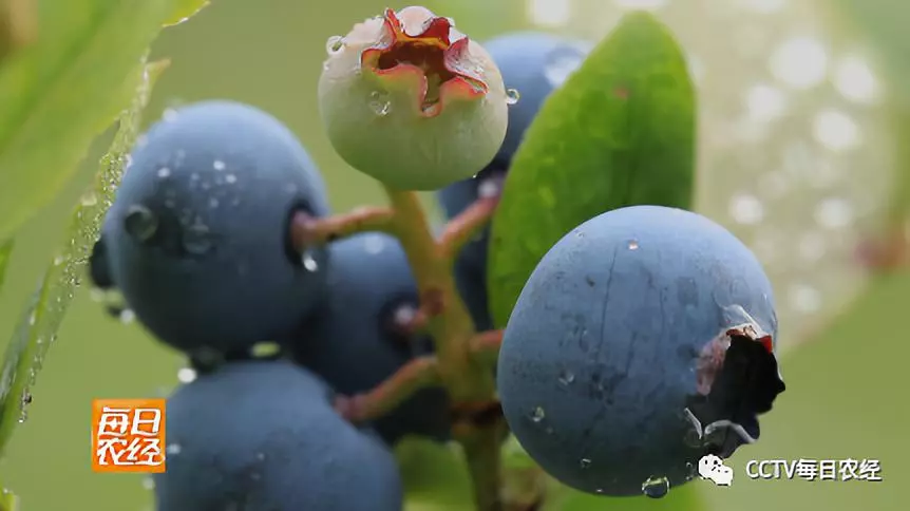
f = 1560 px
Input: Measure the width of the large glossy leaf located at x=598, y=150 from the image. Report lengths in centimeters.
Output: 1.0
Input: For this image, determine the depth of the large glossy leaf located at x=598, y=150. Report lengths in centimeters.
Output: 8.7
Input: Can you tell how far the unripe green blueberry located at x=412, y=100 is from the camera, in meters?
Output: 0.077
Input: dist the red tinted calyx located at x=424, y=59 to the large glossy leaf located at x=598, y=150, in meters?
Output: 0.014
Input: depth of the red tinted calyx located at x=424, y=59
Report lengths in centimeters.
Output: 7.7
